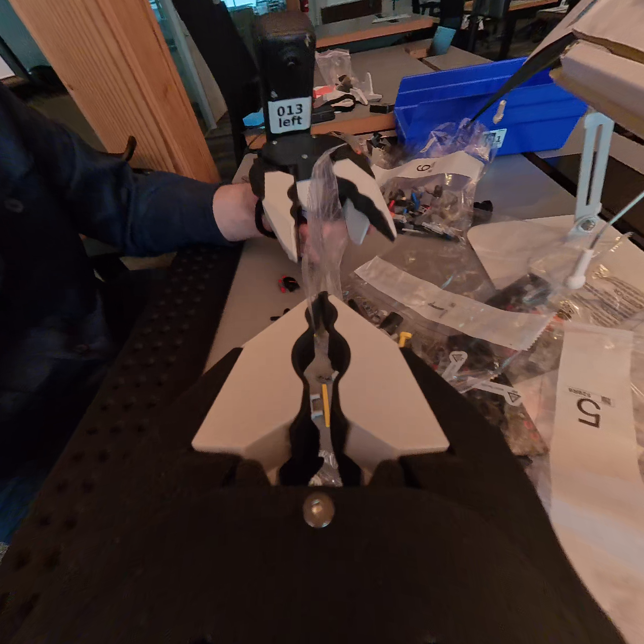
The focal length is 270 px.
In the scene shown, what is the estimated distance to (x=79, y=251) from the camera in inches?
13.28

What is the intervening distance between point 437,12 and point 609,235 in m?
5.842

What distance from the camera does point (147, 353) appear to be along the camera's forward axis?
0.287 metres

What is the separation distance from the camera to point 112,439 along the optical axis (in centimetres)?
23.1

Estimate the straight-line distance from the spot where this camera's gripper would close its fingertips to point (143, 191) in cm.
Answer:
36.8

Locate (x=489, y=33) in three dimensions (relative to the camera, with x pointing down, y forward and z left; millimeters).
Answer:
(-3826, 3577, -2214)

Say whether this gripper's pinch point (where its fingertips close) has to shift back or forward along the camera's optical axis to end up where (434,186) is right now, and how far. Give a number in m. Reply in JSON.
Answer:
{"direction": "forward", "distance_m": 0.245}

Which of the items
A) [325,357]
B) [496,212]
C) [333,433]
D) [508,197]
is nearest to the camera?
[333,433]

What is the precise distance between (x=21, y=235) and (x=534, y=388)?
0.491 metres

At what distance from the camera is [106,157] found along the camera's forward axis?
354 millimetres

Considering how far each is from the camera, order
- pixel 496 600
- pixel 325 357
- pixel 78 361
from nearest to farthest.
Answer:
pixel 496 600 < pixel 325 357 < pixel 78 361

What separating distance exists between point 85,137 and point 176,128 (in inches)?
68.99

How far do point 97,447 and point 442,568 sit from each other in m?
0.286

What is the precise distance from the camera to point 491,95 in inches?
16.74

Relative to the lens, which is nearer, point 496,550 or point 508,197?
point 496,550

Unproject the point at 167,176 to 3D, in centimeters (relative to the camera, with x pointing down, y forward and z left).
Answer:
(-20.5, 38.0, 21.8)

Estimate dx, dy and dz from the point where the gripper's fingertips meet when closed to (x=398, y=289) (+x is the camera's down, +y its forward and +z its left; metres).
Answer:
(-0.023, 0.160, -0.089)

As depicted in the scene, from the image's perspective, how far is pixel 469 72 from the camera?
22.11 inches

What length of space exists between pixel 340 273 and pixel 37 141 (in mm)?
369

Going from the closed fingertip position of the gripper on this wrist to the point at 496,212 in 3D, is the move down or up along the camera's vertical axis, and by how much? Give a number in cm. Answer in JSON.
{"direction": "up", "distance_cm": 14.4}

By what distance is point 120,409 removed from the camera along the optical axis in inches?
9.80

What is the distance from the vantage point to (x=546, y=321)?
208mm

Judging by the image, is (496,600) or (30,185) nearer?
(496,600)

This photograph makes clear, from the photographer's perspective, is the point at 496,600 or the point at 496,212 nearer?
the point at 496,600

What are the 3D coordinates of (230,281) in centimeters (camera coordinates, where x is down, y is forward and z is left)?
(-5.6, 37.4, 12.7)

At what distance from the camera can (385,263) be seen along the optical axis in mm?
346

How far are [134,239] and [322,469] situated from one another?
0.412m
